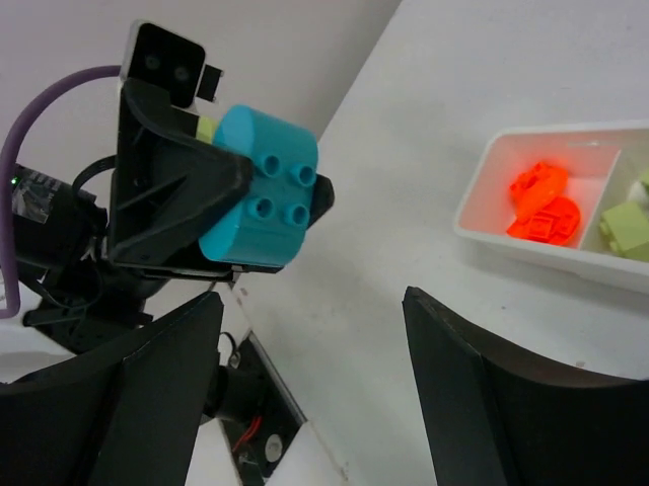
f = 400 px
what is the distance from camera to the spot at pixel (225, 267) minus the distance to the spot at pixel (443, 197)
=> -21.3 cm
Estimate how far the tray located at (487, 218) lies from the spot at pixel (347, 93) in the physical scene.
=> 44.9 cm
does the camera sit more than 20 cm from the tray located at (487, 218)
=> Yes
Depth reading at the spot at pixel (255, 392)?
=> 50.1 cm
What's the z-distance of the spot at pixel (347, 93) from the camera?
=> 69.7 cm
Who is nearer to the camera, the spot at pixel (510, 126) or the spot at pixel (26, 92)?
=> The spot at pixel (510, 126)
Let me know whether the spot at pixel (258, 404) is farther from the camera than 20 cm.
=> Yes
